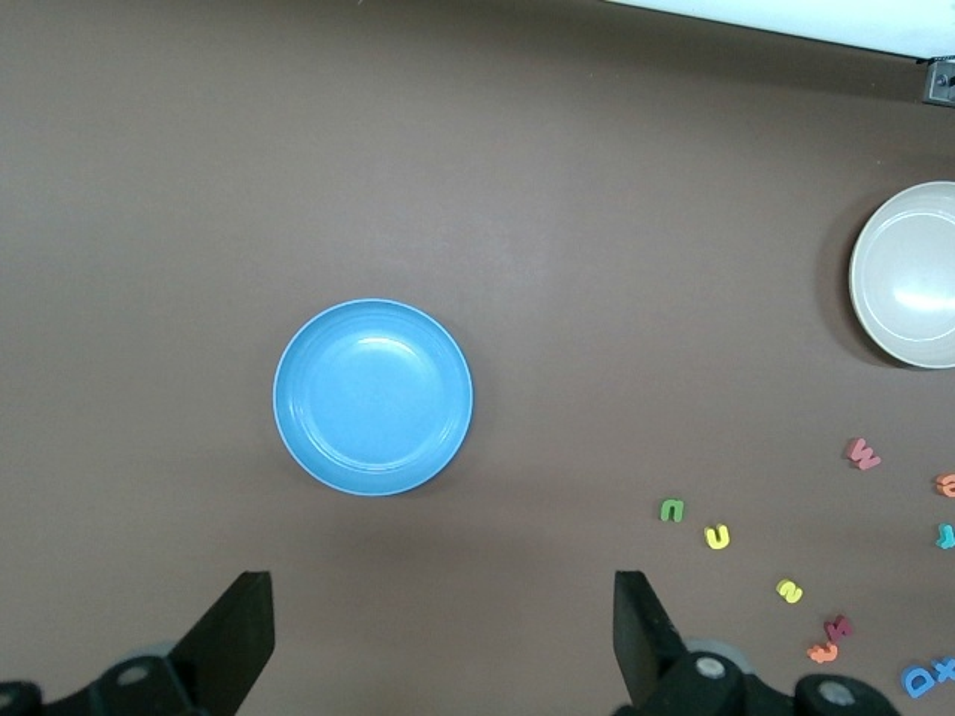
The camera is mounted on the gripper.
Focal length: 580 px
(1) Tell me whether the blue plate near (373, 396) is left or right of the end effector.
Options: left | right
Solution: left
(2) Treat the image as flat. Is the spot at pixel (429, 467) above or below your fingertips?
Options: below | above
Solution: above
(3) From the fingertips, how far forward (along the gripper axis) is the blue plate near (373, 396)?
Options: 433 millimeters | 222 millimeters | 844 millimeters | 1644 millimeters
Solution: 433 millimeters
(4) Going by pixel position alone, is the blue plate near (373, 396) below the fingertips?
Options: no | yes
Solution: no
